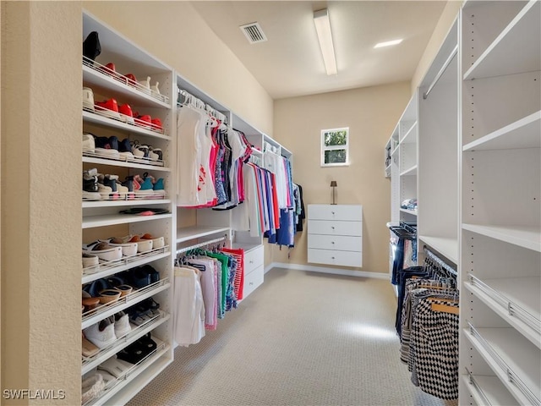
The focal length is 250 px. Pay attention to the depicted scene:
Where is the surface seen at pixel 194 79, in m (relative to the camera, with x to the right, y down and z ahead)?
(-0.77, -1.25, 2.50)

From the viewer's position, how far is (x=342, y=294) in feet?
10.8

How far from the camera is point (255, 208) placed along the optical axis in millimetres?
2424

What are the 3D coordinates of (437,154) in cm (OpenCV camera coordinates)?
(123, -36, 181)

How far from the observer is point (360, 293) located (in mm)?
3305

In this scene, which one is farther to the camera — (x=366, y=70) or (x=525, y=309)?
(x=366, y=70)

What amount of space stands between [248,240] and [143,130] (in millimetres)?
1865

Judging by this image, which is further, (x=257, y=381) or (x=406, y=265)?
(x=406, y=265)

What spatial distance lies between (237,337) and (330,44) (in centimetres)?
328

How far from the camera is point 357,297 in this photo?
3.19 meters

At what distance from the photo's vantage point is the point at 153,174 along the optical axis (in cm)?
171

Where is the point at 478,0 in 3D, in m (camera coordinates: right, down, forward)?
(0.86, -0.84, 1.02)

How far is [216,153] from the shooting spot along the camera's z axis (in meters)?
1.89

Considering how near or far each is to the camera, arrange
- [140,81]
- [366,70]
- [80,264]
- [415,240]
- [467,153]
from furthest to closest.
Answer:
[366,70], [415,240], [140,81], [467,153], [80,264]

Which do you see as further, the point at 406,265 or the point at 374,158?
the point at 374,158

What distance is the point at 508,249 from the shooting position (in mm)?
1059

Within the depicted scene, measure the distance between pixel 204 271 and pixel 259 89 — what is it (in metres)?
3.30

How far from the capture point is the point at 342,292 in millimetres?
3367

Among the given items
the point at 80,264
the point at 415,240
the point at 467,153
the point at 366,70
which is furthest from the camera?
the point at 366,70

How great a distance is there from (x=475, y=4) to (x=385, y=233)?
11.2 ft

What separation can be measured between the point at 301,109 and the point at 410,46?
191 cm

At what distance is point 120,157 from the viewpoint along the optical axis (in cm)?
132

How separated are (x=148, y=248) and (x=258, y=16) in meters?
2.48
